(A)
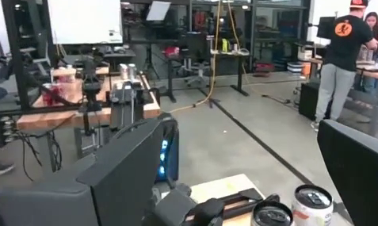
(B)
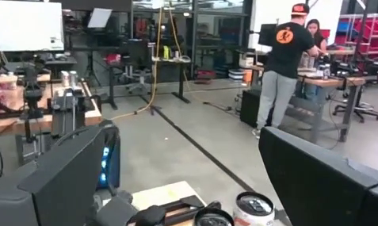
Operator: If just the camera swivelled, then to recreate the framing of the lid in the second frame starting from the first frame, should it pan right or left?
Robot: right
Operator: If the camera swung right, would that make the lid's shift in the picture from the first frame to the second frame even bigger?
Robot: yes
